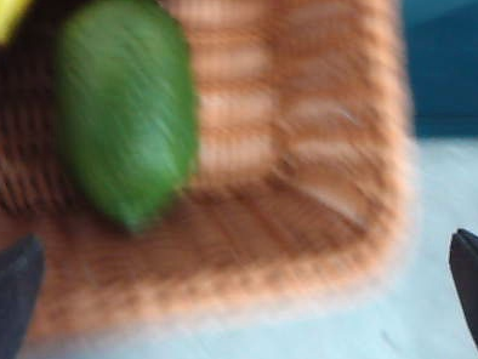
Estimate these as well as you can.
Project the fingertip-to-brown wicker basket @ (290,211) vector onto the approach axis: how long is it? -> 0.101 meters
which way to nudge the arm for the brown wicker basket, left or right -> right
